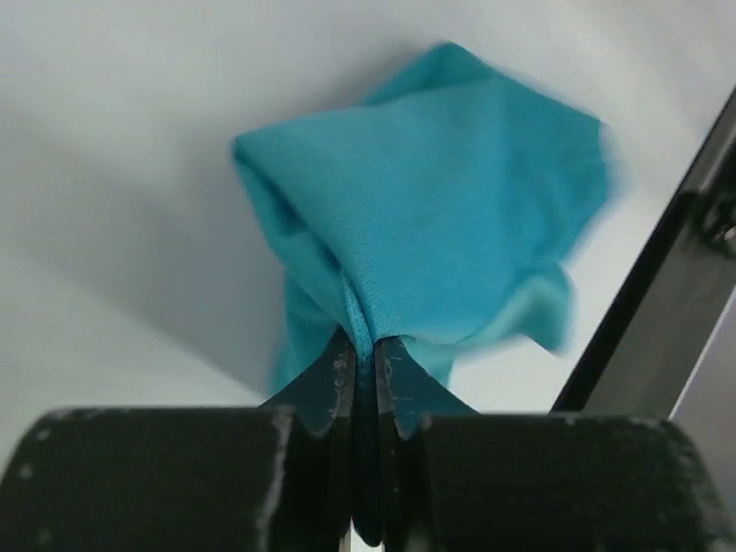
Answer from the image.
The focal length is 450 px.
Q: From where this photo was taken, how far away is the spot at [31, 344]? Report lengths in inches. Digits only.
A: 9
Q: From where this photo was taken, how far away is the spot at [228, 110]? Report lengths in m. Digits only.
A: 0.25
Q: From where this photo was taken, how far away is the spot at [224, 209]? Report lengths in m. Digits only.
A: 0.25
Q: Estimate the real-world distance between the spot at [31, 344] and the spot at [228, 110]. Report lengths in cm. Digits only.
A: 16
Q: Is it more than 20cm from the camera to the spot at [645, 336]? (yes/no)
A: yes
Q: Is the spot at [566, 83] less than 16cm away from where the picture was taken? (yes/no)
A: no
